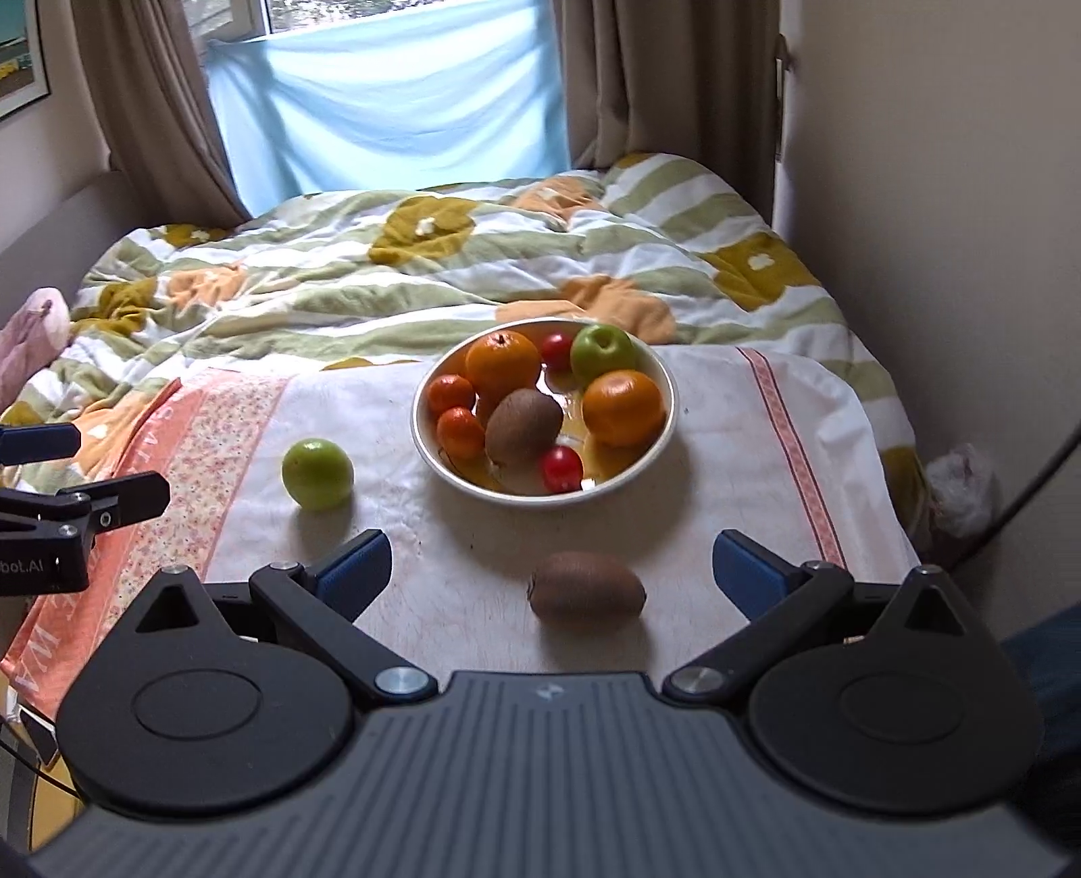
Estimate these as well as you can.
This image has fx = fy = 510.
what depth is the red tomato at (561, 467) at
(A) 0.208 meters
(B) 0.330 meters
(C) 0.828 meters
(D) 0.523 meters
(B)
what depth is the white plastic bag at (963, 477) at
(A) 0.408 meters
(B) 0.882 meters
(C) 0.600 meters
(C)
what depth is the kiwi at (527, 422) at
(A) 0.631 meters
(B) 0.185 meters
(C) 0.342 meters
(C)
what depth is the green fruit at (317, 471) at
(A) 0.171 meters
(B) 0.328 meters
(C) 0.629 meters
(B)
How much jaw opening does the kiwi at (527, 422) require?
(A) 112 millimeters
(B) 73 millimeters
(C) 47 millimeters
(C)
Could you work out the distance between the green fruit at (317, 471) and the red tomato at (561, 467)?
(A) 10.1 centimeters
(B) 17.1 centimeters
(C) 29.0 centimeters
(B)
